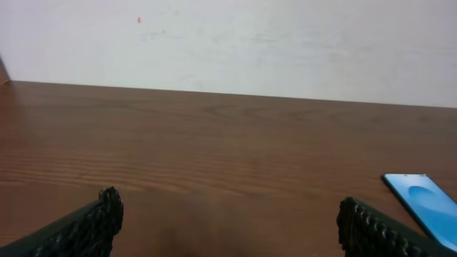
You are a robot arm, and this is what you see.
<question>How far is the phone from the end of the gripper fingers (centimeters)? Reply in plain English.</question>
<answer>The distance separating the phone from the fingertips is 35.9 cm.</answer>
